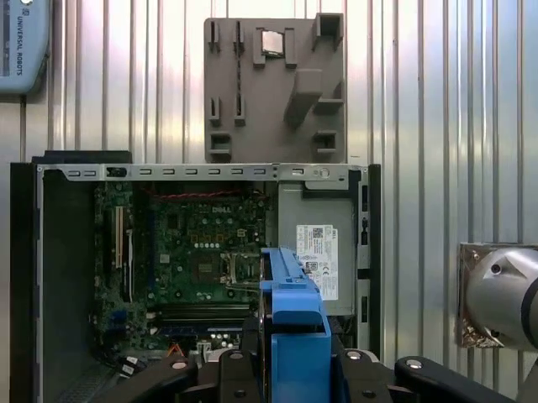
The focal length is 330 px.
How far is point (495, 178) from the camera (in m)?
0.512
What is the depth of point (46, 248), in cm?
33.1
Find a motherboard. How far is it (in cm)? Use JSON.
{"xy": [178, 248], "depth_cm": 47.8}
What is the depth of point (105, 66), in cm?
49.6
